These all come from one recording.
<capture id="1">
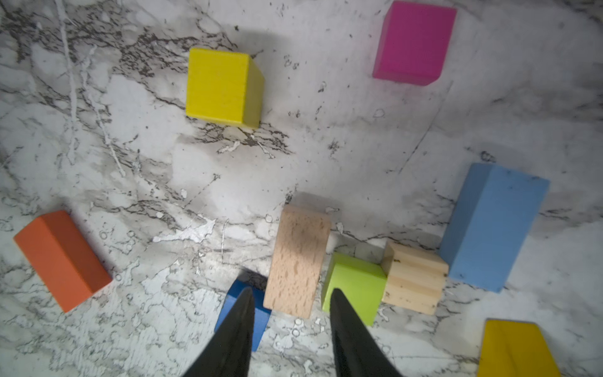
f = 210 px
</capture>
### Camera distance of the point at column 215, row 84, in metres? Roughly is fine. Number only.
0.10

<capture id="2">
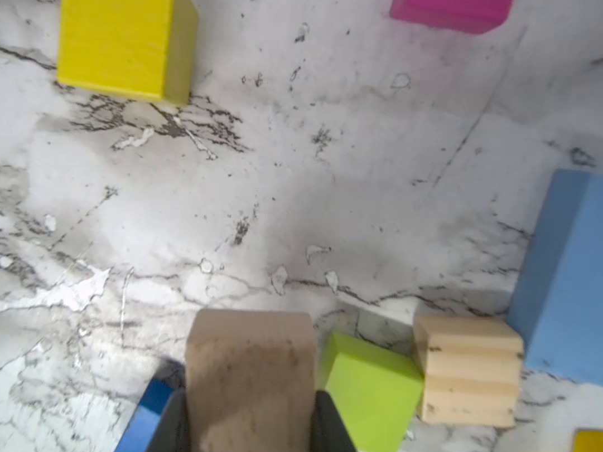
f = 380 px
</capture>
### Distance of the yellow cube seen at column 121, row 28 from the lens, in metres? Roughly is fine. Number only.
0.09

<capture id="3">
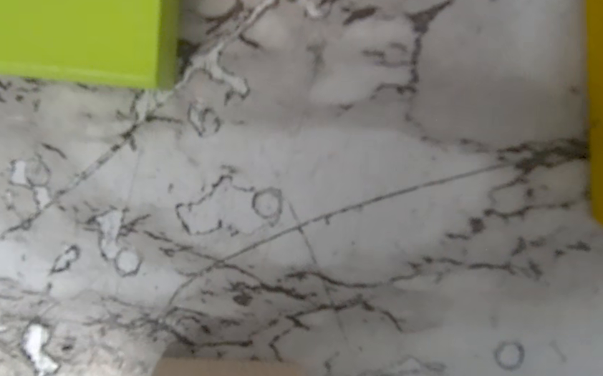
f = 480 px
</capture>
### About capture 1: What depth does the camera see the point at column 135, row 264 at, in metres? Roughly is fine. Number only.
0.15

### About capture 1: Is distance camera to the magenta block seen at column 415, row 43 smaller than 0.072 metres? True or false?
false

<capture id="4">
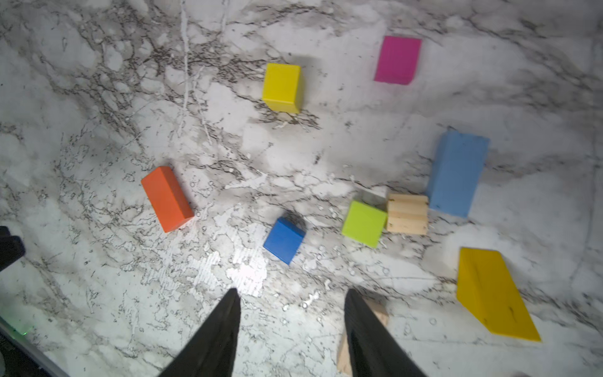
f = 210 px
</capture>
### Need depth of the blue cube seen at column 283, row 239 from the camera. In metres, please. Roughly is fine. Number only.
0.19

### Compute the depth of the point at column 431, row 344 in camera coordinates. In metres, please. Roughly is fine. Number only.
0.18

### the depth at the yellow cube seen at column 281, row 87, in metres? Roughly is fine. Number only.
0.18

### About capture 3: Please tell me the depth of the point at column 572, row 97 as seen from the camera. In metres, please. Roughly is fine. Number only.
0.09

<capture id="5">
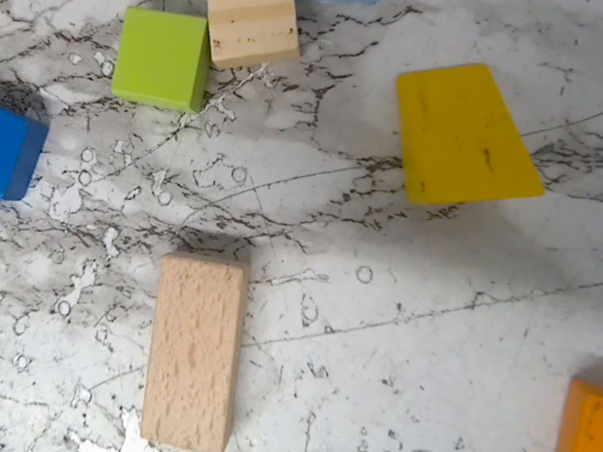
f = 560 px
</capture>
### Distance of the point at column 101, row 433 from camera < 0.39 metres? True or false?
true

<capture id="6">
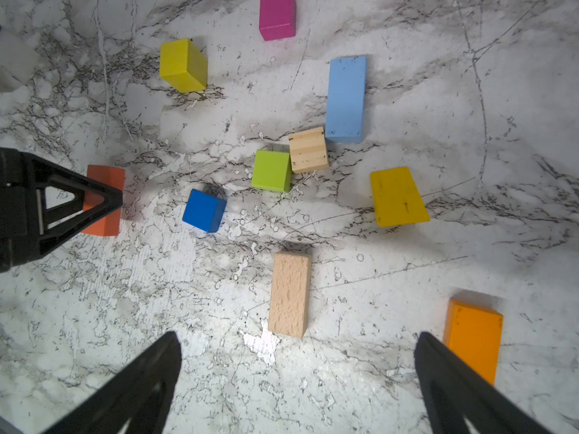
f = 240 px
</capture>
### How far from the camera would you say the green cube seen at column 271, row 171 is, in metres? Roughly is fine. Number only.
0.20

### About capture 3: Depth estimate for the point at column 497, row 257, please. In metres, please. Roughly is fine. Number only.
0.09

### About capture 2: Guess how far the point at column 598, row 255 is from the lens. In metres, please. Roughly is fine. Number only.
0.13

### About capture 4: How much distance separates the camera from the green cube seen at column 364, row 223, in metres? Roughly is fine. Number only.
0.18

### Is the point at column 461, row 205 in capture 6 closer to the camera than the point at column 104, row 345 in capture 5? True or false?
true

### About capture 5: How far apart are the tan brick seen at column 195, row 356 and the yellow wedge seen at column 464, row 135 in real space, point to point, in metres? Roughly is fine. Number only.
0.11

